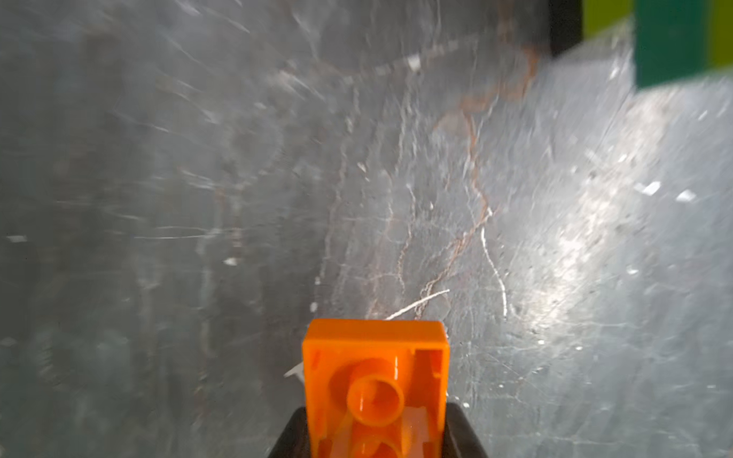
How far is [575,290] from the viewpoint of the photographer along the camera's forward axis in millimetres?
129

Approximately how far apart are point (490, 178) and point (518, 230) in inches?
0.81

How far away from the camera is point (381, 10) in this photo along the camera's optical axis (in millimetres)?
118

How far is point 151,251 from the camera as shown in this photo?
13.4 centimetres

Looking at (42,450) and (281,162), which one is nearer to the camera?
(281,162)

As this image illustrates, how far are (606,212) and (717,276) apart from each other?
0.048 m

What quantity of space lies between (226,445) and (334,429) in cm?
9.1

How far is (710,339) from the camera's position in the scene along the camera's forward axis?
13.0 cm

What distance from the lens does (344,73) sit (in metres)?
0.122

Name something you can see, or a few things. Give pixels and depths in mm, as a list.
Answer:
- orange lego brick (376,422): 76 mm

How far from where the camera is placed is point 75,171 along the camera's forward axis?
0.131 meters

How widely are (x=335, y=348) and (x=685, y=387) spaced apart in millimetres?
144

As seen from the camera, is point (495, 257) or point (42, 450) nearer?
point (495, 257)

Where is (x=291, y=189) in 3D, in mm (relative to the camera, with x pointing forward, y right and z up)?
(128, -26, 13)

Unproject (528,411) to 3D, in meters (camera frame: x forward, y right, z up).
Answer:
(0.138, 0.063, -0.066)

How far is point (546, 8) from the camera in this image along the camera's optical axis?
116 millimetres

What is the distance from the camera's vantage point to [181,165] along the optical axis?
12.9 cm
